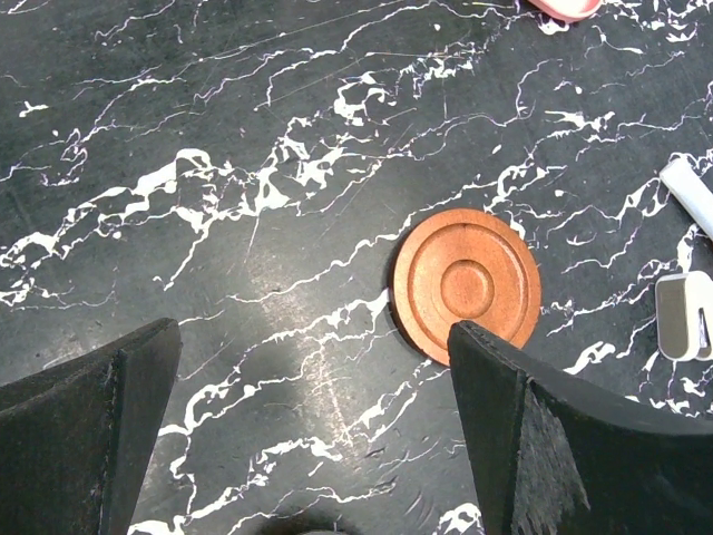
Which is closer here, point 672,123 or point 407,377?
point 407,377

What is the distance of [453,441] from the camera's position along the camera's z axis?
12.66 inches

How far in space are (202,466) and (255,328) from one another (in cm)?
8.6

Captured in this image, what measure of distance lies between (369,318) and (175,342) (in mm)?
183

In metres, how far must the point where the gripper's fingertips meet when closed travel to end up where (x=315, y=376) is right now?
0.16

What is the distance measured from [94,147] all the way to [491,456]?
284 mm

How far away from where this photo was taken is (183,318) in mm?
287

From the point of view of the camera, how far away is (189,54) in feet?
1.02

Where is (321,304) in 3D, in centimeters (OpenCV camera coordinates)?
(-2.3, 2.4, 31.1)

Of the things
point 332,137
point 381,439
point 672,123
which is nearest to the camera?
point 381,439

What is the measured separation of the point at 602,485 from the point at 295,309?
250 mm

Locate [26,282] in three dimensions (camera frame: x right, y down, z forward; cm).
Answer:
(-18.9, 0.9, 26.6)

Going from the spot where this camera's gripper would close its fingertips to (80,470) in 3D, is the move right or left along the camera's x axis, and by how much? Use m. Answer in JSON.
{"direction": "left", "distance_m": 0.039}

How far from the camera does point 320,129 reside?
1.076ft

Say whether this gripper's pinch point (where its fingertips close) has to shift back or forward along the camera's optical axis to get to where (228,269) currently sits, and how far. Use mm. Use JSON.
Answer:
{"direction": "forward", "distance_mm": 150}

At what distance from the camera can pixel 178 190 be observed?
0.30 m

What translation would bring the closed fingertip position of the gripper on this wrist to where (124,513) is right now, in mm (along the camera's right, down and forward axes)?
(-40, 38, -40)

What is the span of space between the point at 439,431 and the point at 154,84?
291mm

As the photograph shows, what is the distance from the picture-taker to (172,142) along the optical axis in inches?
11.81

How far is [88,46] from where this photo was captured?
0.29 m

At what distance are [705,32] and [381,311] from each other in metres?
0.40

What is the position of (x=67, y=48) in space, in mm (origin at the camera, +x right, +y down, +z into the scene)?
(-179, -136, 291)

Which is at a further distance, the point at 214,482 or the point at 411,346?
the point at 411,346

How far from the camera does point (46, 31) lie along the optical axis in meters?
0.29

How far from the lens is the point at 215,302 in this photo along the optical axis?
0.962 ft

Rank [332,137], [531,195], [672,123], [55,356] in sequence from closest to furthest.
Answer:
1. [55,356]
2. [332,137]
3. [531,195]
4. [672,123]
